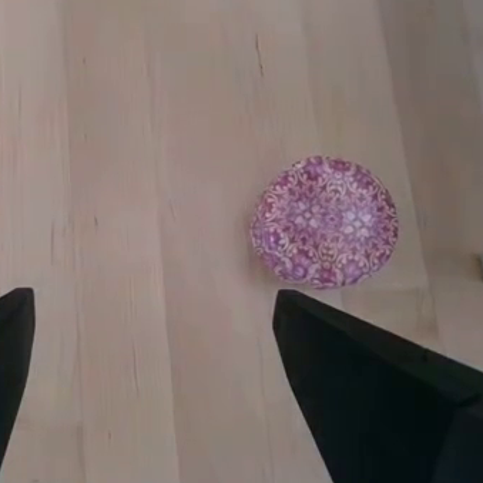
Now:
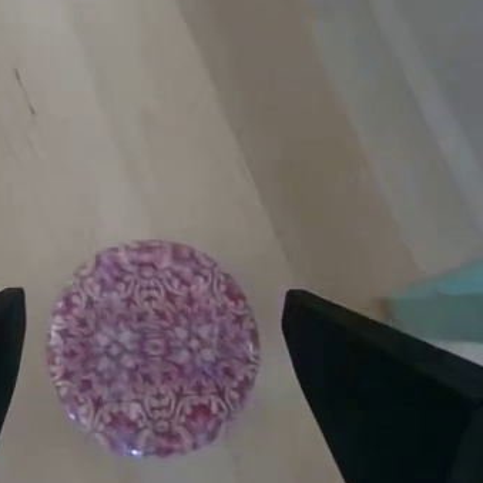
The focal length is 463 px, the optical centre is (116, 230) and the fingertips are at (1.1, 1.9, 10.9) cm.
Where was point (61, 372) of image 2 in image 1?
[273, 217]
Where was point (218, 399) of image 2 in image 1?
[365, 259]
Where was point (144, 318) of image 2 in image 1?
[329, 201]
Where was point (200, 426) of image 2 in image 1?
[349, 272]
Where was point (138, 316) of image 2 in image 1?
[325, 199]
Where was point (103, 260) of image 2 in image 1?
[311, 161]
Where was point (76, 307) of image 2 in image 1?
[290, 183]
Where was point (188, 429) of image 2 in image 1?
[342, 272]
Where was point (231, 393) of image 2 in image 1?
[374, 259]
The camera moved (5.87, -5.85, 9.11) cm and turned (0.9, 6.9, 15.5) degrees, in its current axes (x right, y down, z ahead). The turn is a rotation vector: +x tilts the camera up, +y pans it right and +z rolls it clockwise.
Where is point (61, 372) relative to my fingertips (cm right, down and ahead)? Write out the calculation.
Same point in image 1: (273, 217)
Lens distortion: small
Without the rotation = (273, 217) rotated by (-0.9, -6.9, -15.5) degrees = (206, 192)
Parallax in y = 192 - 372 = -180 px
Pixels from centre = 192 - 230 = -38 px
Depth = (focal length * move down - pixels from centre * move ahead) / parallax = (463 * (-5.85) - (-38) * 9.11) / (-180) = (-2708.55 - (-346.18)) / (-180) = -2362.37 / (-180) = 13.1 cm
Right of the camera = (x - centre x) * depth / focal length = (61 - 116) * 13.1 / 463 = -1.6 cm
Down from the camera = (y - centre y) * depth / focal length = (372 - 230) * 13.1 / 463 = 4.0 cm
From the fingertips = (right, down, depth) - fingertips = (-1.6, 4.0, 13.1) - (1.1, 1.9, 10.9) = (-2.7, 2.1, 2.2) cm
Between the fingers? no
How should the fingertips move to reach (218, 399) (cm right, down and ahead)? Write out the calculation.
Same point in image 1: (365, 259)
Lens distortion: small
Without the rotation = (365, 259) rotated by (-0.9, -6.9, -15.5) degrees = (297, 208)
Parallax in y = 208 - 399 = -191 px
Pixels from centre = 208 - 230 = -22 px
Depth = (focal length * move down - pixels from centre * move ahead) / parallax = (463 * (-5.85) - (-22) * 9.11) / (-191) = (-2708.55 - (-200.42)) / (-191) = -2508.13 / (-191) = 13.1 cm
Right of the camera = (x - centre x) * depth / focal length = (218 - 116) * 13.1 / 463 = 2.9 cm
Down from the camera = (y - centre y) * depth / focal length = (399 - 230) * 13.1 / 463 = 4.8 cm
From the fingertips = (right, down, depth) - fingertips = (2.9, 4.8, 13.1) - (1.1, 1.9, 10.9) = (1.8, 2.9, 2.2) cm
Between the fingers? no
